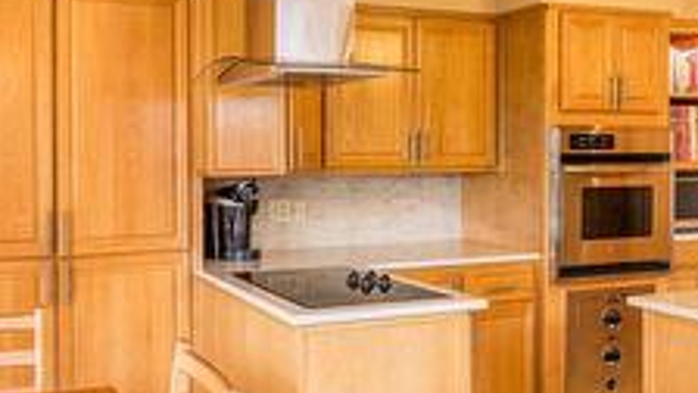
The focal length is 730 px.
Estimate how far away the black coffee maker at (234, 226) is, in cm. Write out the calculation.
Edge pixels: (232, 181), (232, 262)
Physical size ≈ 35.9 cm
Size in pixels = 262 - 181 = 81 px
Distance = focal length * physical size / size in pixels = 730 * 35.9 / 81 = 323.5 cm
